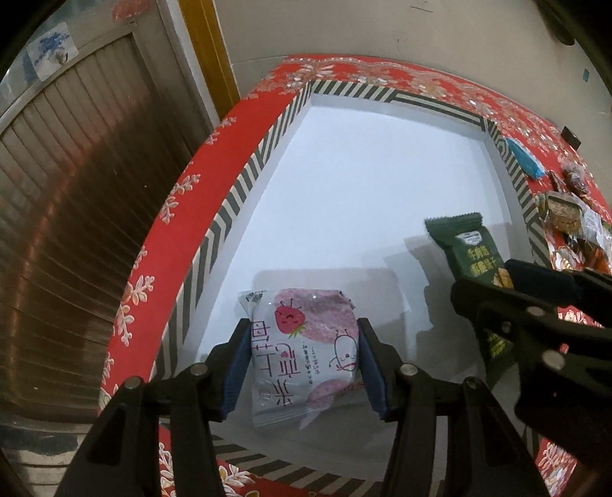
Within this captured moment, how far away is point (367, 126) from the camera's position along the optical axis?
209 mm

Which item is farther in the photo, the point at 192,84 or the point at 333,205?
the point at 192,84

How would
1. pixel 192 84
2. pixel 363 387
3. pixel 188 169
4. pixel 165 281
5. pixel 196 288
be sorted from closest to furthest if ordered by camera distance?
pixel 363 387 < pixel 196 288 < pixel 165 281 < pixel 188 169 < pixel 192 84

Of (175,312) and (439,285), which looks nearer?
(175,312)

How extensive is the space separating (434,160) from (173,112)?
0.49m

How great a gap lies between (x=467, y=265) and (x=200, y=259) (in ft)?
0.46

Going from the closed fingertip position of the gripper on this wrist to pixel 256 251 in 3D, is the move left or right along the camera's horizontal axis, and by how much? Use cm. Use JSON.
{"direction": "left", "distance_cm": 3.0}

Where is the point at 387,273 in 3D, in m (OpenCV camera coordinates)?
(0.053, 0.006, 0.139)

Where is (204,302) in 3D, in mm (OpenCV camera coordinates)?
(-58, 23, 129)

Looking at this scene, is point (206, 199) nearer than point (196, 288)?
No

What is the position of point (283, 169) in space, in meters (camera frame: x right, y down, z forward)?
(-0.016, -0.079, 0.187)

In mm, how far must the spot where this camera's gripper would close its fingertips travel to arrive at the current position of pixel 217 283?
58

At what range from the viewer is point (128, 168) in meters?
0.31

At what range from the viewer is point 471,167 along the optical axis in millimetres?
176

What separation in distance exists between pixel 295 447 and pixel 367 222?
5.84 inches

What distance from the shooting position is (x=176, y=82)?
33.5 centimetres

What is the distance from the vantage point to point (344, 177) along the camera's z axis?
6.98 inches

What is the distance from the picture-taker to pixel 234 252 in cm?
15.4

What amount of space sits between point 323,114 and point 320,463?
30.6 centimetres

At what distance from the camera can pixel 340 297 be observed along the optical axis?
11.0 cm

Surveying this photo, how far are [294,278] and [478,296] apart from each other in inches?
4.03

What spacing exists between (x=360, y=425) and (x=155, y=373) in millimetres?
110

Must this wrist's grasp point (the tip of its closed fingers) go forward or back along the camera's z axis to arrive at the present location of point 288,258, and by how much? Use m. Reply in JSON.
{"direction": "forward", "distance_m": 0.019}

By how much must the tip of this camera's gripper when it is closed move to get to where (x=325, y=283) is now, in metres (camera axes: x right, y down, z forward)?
(0.014, -0.023, 0.009)

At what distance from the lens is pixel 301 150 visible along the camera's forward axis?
0.20 metres

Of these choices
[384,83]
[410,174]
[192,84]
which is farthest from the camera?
[192,84]

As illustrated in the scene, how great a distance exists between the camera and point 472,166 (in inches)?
6.93
